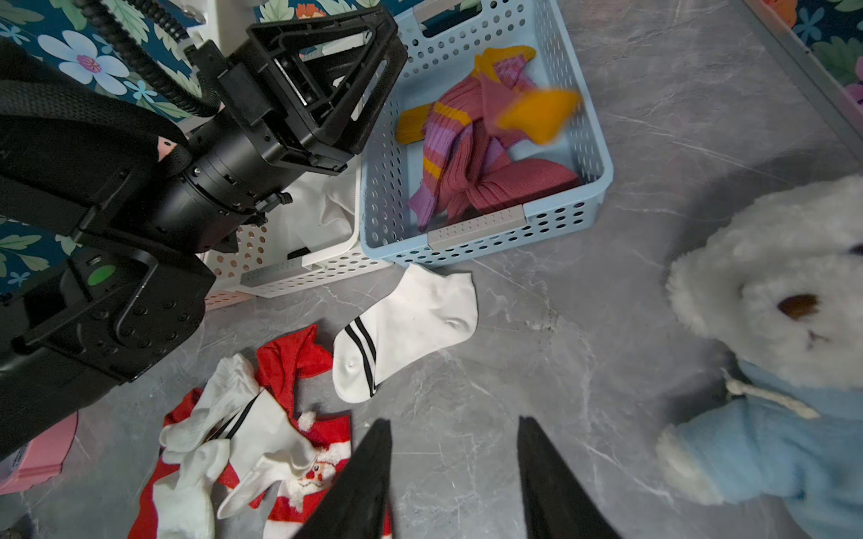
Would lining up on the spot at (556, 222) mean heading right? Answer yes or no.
Yes.
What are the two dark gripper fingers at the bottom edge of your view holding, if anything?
Nothing
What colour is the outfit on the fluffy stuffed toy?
Light blue
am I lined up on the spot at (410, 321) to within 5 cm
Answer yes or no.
No.
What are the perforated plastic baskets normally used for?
Storing and organising items
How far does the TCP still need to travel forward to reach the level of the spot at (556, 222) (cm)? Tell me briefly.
18.9 cm.
